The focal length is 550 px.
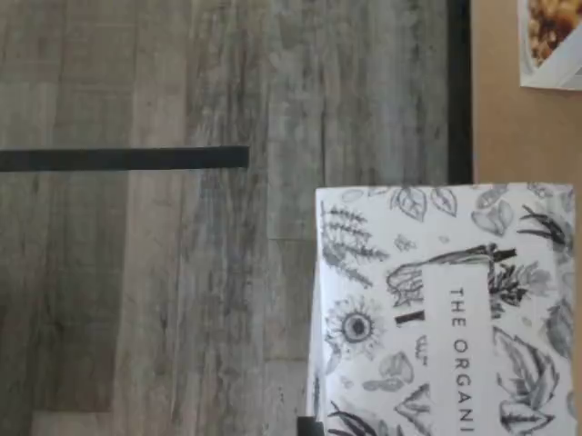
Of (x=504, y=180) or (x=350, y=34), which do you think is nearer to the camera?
(x=504, y=180)

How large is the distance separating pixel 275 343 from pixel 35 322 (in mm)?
197

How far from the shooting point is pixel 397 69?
1.552ft

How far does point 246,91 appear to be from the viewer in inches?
18.68

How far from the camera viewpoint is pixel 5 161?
0.47m

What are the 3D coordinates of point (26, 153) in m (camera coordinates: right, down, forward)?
(-0.234, -0.064, 0.475)

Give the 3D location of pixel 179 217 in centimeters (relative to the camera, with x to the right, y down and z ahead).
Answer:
(-10.0, -0.9, 46.1)

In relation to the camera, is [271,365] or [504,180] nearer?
[504,180]

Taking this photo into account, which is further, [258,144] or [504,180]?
[258,144]

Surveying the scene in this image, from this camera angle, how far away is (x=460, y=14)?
1.559 ft

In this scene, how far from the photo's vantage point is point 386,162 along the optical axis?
0.46m

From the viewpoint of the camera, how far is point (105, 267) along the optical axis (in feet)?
1.50

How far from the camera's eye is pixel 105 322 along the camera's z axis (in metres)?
0.45

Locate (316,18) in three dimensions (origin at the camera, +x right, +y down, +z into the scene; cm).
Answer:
(1.6, -18.3, 48.2)

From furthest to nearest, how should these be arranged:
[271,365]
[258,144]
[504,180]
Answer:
[258,144] → [271,365] → [504,180]

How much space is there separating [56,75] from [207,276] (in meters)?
0.22

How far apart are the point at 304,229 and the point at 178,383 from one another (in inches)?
6.28

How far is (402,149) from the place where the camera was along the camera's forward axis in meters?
0.46

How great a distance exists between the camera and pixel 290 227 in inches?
17.91

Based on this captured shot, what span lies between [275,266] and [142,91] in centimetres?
19.3

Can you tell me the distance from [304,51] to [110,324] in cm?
28.3

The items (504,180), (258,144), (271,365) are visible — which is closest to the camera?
(504,180)

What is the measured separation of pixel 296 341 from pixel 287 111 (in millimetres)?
194
